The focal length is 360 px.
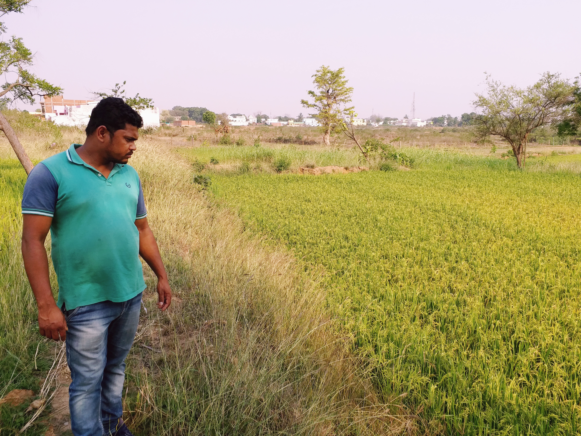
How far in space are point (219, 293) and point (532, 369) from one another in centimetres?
277

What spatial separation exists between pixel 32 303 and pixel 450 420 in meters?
3.54

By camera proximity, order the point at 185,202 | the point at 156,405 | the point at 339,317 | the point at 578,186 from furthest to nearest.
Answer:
1. the point at 578,186
2. the point at 185,202
3. the point at 339,317
4. the point at 156,405

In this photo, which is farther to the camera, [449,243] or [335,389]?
[449,243]

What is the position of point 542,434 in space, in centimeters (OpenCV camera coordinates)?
(153, 132, 221)

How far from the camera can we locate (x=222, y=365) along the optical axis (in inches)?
101

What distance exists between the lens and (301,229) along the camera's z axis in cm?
664

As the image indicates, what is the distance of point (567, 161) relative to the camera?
66.6ft

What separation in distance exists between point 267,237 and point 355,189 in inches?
224

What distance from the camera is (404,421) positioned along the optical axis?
235cm

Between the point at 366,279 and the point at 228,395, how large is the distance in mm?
2583

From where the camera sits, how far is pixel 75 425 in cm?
174

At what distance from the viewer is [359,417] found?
2.29 meters

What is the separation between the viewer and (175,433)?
2096 mm

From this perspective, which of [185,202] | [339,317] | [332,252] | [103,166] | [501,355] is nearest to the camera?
[103,166]

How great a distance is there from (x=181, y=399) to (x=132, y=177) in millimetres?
1391

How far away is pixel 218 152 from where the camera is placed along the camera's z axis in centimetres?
2216

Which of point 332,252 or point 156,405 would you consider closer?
point 156,405

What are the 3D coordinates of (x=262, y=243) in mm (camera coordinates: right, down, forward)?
(-449, 407, 5770)

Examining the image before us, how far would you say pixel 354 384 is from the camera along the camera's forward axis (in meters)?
2.69

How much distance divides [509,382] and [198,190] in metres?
8.83

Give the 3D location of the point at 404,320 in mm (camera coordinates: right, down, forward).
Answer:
(1093, 985, 3486)

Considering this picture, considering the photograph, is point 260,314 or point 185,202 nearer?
point 260,314
